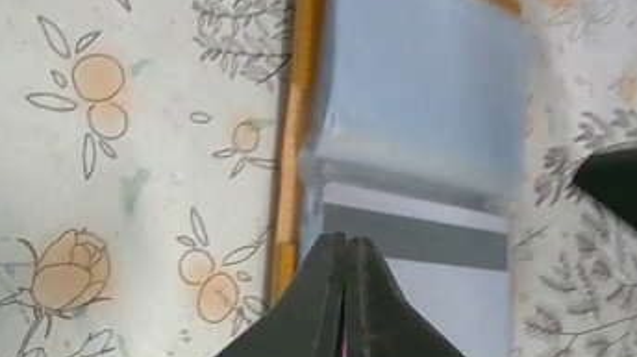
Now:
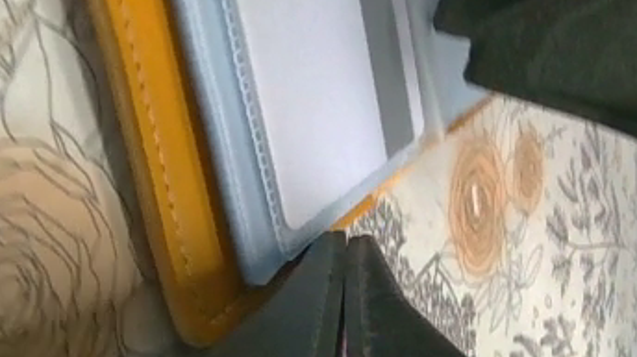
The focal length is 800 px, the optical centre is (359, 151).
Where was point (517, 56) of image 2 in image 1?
moved
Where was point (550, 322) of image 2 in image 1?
out of view
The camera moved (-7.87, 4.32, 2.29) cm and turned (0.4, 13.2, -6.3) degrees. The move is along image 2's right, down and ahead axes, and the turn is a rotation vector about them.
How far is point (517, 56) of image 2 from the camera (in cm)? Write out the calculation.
Same point in image 1: it moved, so can't triangulate
Estimated depth ≈ 15.1 cm
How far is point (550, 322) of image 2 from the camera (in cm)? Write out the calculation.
Same point in image 1: out of view, so can't triangulate
Estimated depth ≈ 27.5 cm
